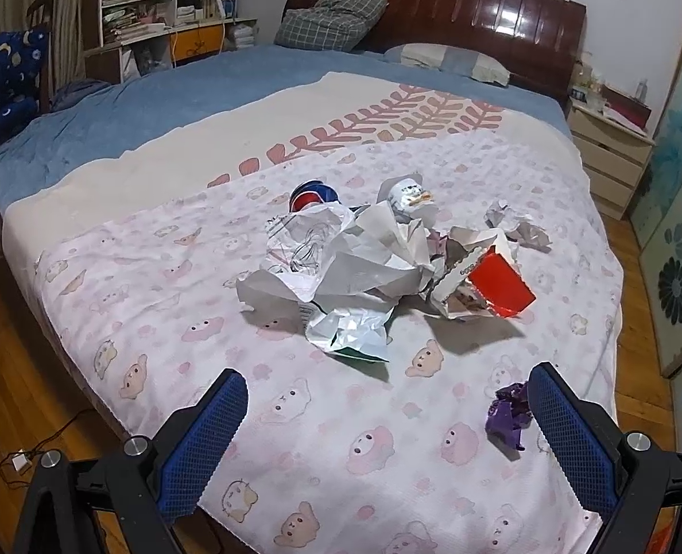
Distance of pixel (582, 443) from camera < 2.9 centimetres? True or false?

False

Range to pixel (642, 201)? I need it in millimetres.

About 1361 millimetres

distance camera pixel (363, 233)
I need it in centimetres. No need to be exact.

About 25 centimetres

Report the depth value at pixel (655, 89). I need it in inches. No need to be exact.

About 46 inches

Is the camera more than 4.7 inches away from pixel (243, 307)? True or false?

True

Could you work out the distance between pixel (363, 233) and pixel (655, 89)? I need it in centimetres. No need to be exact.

About 219 centimetres

